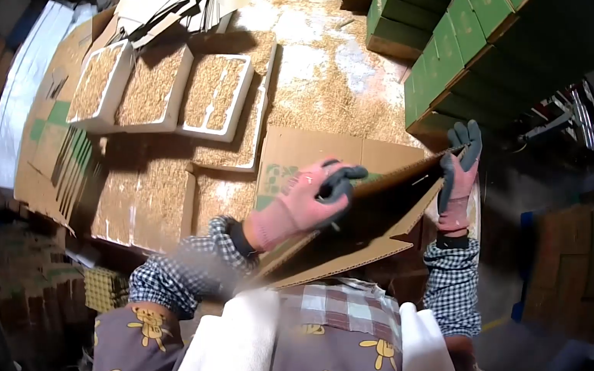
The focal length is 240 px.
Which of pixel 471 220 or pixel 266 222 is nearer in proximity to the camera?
pixel 266 222

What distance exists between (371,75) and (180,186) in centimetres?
68.2

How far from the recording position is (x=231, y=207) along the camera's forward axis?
2.103 feet

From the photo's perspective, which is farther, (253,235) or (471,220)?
(471,220)

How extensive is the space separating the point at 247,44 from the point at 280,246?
25.57 inches

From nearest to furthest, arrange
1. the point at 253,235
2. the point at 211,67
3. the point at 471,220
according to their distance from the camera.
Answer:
the point at 253,235, the point at 211,67, the point at 471,220

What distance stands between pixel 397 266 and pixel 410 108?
1.539 feet

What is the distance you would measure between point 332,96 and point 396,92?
23.1 centimetres

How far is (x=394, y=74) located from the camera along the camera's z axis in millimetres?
702

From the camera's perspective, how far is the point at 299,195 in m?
0.28

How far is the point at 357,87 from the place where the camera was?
692mm

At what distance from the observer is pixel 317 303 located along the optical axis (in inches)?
9.24

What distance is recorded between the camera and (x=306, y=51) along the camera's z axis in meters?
0.71

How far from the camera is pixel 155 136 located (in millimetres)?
593

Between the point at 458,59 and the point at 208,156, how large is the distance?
2.101 ft

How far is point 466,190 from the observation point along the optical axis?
0.891 feet

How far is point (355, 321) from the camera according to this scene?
210 mm

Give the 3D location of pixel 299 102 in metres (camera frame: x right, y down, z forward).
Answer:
(0.008, -0.250, 0.682)

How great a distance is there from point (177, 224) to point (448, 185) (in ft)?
2.00

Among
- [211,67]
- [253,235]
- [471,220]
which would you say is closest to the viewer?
[253,235]

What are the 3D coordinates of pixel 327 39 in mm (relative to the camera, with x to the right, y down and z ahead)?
(108, -518, 717)

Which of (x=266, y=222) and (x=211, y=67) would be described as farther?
(x=211, y=67)

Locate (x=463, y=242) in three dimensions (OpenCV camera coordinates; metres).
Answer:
(0.251, 0.090, 0.286)
